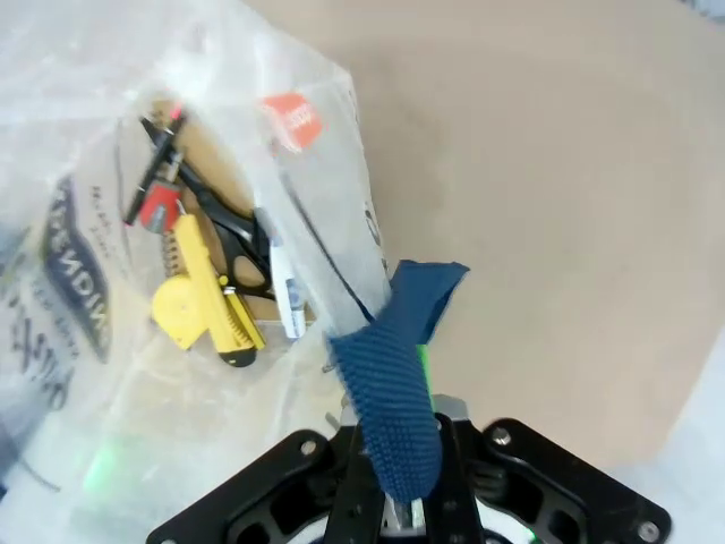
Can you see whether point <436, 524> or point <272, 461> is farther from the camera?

It's point <272, 461>.

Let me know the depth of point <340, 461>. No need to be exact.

Close to 10 centimetres.

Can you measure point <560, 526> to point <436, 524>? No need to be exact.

Roughly 4 centimetres.

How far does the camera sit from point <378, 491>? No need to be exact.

Its depth is about 8 centimetres.

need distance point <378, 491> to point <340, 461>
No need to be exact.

~2 centimetres

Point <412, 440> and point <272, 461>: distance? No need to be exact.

Best guess: 4 centimetres.

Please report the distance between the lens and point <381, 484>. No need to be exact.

I'd estimate 8 centimetres.

